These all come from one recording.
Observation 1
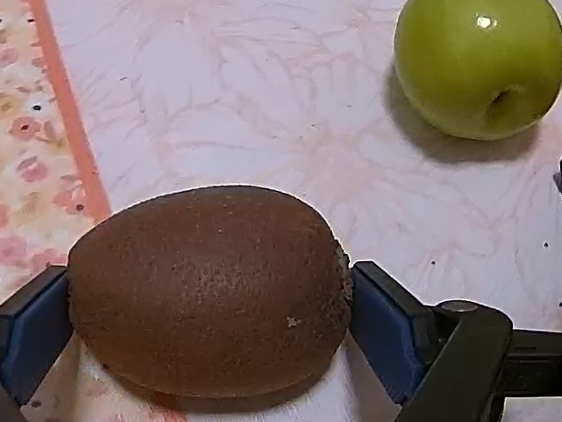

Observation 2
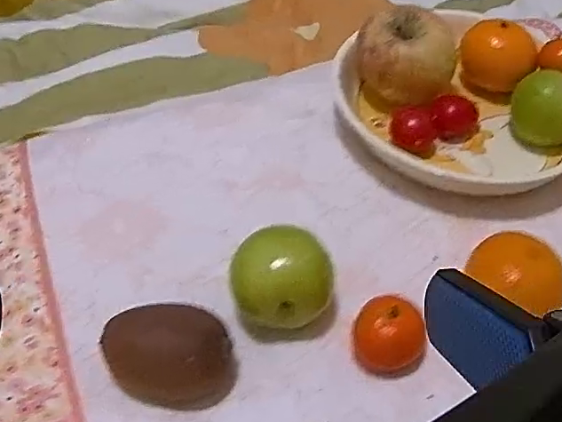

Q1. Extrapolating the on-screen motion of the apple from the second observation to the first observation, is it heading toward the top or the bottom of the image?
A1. the top

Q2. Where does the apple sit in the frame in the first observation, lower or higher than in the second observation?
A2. higher

